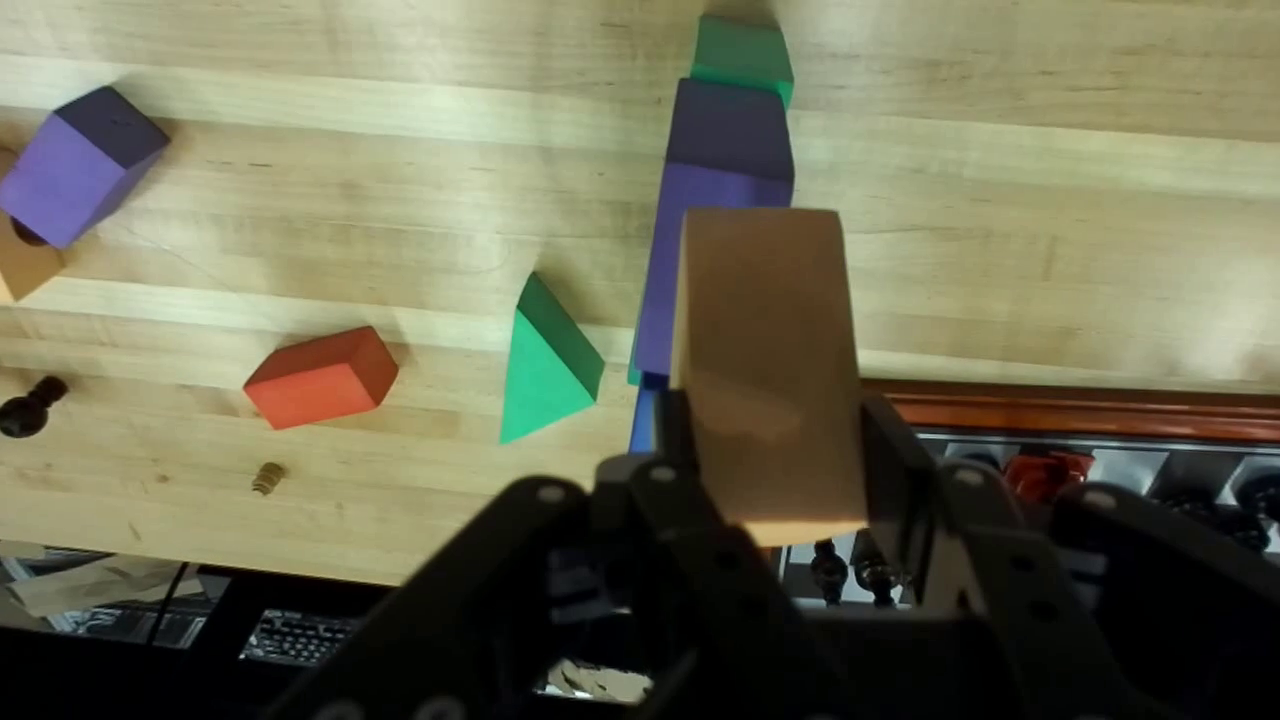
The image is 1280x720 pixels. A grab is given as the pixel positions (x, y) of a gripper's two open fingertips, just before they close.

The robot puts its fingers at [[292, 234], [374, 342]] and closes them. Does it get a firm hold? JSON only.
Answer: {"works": false, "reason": "finger_hits_object"}

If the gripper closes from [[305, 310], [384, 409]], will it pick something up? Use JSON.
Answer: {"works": true}

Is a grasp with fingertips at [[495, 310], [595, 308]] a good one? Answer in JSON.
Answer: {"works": true}

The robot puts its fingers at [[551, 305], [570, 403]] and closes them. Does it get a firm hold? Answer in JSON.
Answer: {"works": false, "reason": "finger_hits_object"}

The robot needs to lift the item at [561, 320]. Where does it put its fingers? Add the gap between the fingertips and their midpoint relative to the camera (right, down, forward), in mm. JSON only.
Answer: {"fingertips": [[501, 343], [621, 370]], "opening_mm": 71, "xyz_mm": [-46, -2, 427]}

